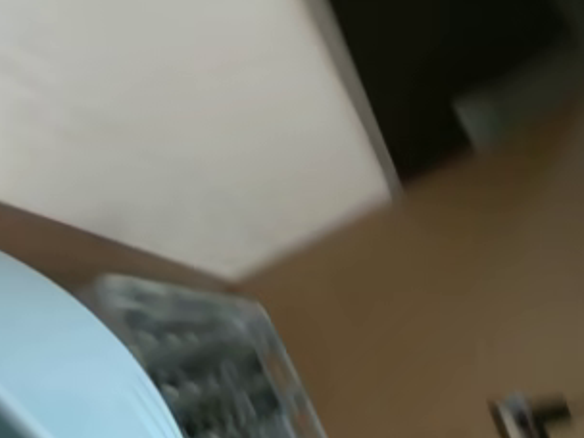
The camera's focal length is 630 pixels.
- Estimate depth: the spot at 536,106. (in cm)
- 121.1 cm
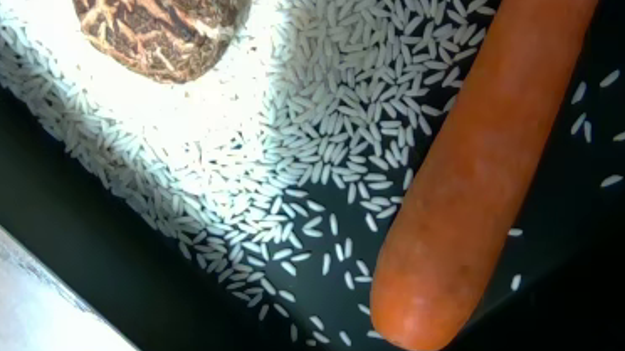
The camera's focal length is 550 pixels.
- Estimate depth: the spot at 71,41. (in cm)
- 15.4 cm
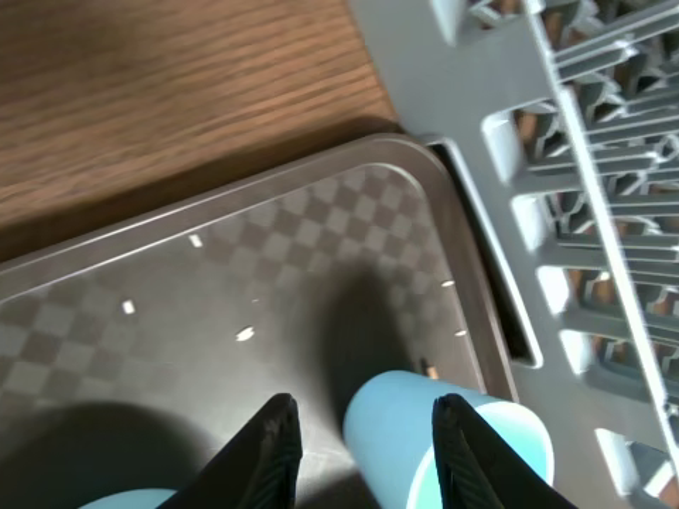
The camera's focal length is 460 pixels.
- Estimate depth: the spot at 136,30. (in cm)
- 20.3 cm
